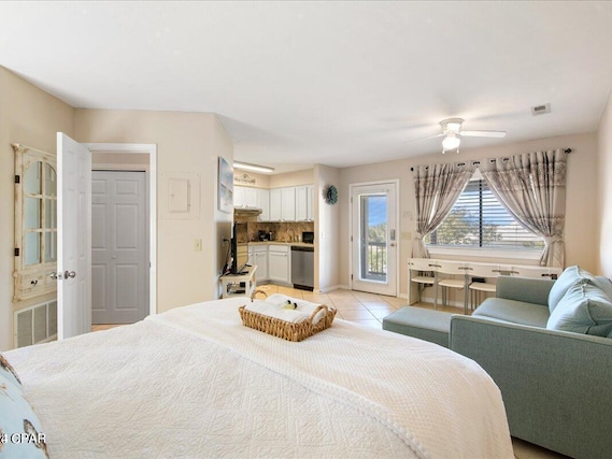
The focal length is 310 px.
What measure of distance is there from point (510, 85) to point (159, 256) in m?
3.63

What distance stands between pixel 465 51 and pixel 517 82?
79 cm

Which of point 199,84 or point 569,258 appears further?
point 569,258

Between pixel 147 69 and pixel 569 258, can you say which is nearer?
pixel 147 69

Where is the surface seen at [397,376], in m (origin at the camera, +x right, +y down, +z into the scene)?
(0.31, 0.51, 1.06)

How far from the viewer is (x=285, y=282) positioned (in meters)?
6.73

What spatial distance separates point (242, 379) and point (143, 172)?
3.70 meters

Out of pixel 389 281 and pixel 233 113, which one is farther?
pixel 389 281

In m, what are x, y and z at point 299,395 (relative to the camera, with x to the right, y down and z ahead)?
(-0.02, 0.52, 0.97)

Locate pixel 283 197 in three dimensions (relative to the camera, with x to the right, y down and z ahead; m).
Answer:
(-0.50, -0.72, 6.90)

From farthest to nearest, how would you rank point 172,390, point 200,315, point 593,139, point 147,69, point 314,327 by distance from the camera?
point 593,139 > point 147,69 > point 200,315 > point 314,327 > point 172,390

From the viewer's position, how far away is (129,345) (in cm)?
139

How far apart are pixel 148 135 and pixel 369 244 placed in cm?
421

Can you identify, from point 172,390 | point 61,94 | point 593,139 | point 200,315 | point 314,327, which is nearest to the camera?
point 172,390

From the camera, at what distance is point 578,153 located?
12.9 feet

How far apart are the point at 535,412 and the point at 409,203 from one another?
394 cm

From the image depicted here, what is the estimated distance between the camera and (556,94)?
274 cm

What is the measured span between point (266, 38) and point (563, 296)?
2940 millimetres

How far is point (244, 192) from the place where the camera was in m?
6.63

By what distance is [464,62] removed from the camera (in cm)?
224

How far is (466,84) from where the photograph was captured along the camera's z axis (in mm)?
2564

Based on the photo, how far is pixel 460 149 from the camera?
15.8 feet

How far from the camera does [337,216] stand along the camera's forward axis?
6371 millimetres
